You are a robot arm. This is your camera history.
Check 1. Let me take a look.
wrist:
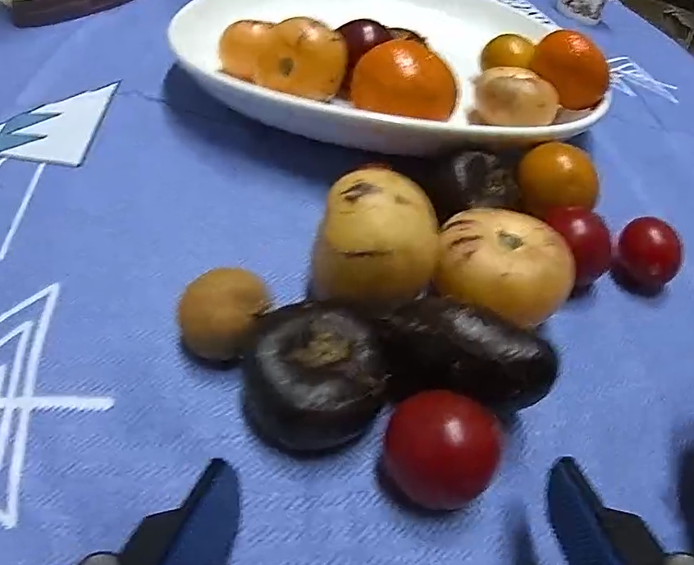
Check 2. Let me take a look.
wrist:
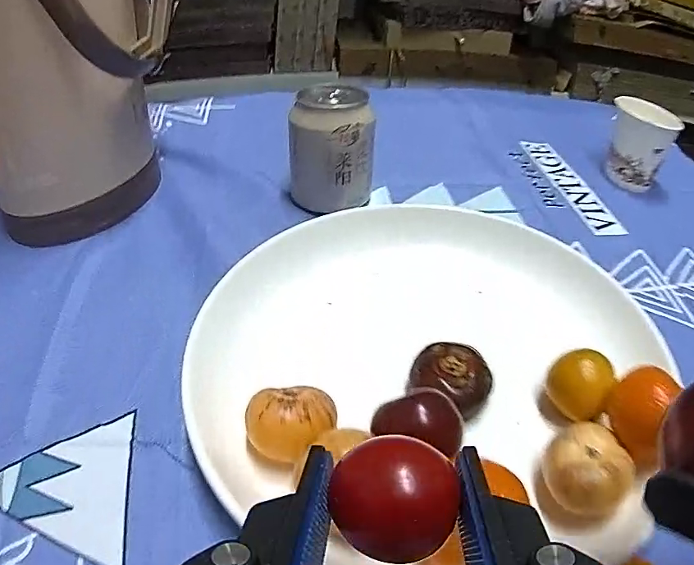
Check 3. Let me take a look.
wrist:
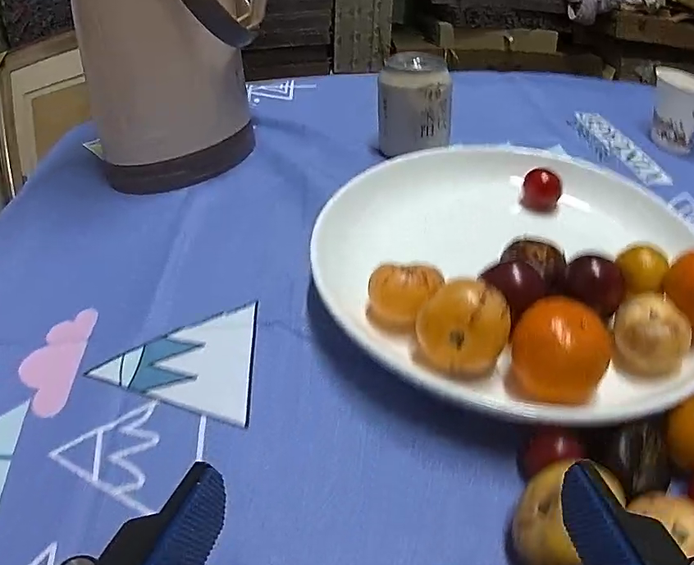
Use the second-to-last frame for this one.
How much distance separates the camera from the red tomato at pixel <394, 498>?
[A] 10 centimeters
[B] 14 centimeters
A
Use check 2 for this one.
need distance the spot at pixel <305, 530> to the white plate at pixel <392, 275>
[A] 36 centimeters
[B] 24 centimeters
B
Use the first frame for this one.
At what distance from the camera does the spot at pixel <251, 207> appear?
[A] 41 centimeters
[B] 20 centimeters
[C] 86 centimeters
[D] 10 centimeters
B
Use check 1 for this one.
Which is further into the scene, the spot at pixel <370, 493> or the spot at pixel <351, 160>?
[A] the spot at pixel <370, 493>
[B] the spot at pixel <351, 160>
B
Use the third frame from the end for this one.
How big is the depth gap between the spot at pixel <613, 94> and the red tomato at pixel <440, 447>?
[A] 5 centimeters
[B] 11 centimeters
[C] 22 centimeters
C
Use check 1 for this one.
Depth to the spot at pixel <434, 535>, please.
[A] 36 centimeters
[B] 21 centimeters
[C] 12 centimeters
C
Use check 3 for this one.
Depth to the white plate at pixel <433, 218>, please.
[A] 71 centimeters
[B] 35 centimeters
B
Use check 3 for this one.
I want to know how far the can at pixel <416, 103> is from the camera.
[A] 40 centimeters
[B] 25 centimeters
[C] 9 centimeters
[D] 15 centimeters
A
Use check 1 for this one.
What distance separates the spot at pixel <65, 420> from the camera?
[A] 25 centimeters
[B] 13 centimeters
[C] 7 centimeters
B
